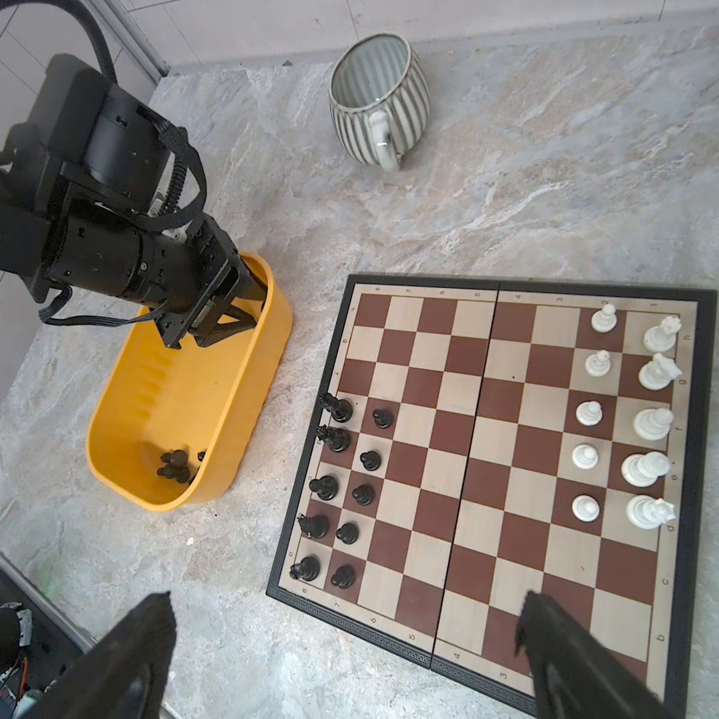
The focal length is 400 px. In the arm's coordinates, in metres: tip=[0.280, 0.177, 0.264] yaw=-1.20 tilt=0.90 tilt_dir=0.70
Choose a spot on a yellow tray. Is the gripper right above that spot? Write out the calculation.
Yellow tray: pixel (183, 398)
Going straight down, the gripper lands at: (460, 574)
Error right in the picture: about -0.293 m
Error up in the picture: about 0.171 m
Picture right, in the arm's axes = (cos(yaw), sin(yaw)) = (cos(-1.20), sin(-1.20)) = (0.362, -0.932)
Picture up, in the arm's axes = (-sin(yaw), cos(yaw)) = (0.932, 0.362)
Move = error right * picture right + error up * picture up = -0.293 * (0.362, -0.932) + 0.171 * (0.932, 0.362) = (0.053, 0.335) m
Goal = tip + move = (0.280, 0.177) + (0.053, 0.335) = (0.333, 0.512) m
Distance to move = sqrt(0.053^2 + 0.335^2) = 0.339 m
Lined up (within 0.02 m)? 0.339 >= 0.02, so no
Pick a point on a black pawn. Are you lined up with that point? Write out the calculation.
Black pawn: pixel (323, 485)
Going straight down, the gripper lands at: (460, 574)
Error right in the picture: about -0.101 m
Error up in the picture: about 0.063 m
Picture right, in the arm's axes = (cos(yaw), sin(yaw)) = (cos(-1.20), sin(-1.20)) = (0.362, -0.932)
Picture up, in the arm's axes = (-sin(yaw), cos(yaw)) = (0.932, 0.362)
Move = error right * picture right + error up * picture up = -0.101 * (0.362, -0.932) + 0.063 * (0.932, 0.362) = (0.022, 0.117) m
Goal = tip + move = (0.280, 0.177) + (0.022, 0.117) = (0.302, 0.294) m
Distance to move = sqrt(0.022^2 + 0.117^2) = 0.119 m
Lined up (within 0.02 m)? 0.119 >= 0.02, so no
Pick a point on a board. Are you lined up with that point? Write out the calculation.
Board: pixel (458, 353)
Going straight down, the gripper lands at: (460, 574)
Error right in the picture: about 0.016 m
Error up in the picture: about 0.161 m
Picture right, in the arm's axes = (cos(yaw), sin(yaw)) = (cos(-1.20), sin(-1.20)) = (0.362, -0.932)
Picture up, in the arm's axes = (-sin(yaw), cos(yaw)) = (0.932, 0.362)
Move = error right * picture right + error up * picture up = 0.016 * (0.362, -0.932) + 0.161 * (0.932, 0.362) = (0.156, 0.043) m
Goal = tip + move = (0.280, 0.177) + (0.156, 0.043) = (0.436, 0.220) m
Distance to move = sqrt(0.156^2 + 0.043^2) = 0.162 m
Lined up (within 0.02 m)? 0.162 >= 0.02, so no
